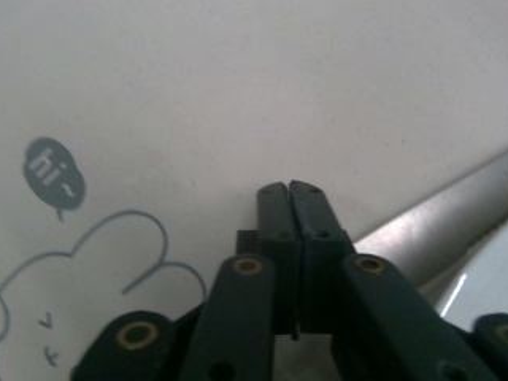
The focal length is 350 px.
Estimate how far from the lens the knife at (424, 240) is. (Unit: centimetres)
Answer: 10.8cm.
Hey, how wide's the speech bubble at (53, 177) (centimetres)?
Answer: 1.8cm.
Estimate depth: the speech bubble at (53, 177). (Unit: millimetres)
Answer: 124mm.
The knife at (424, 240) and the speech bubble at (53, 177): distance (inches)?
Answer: 5.1in.
